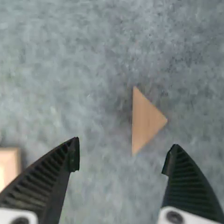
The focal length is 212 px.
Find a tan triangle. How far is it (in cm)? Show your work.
Location: (145, 120)
Endpoints: (132, 120), (167, 121)
Size in the image = √((167 - 132)² + (121 - 120)²) = 35 px
Actual size ≈ 2.5 cm
Depth = focal length × actual size / size in the image = 212 × 2.5 / 35 = 15.1 cm
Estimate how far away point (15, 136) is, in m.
0.161
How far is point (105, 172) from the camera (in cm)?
16.5
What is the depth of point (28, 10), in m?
0.153
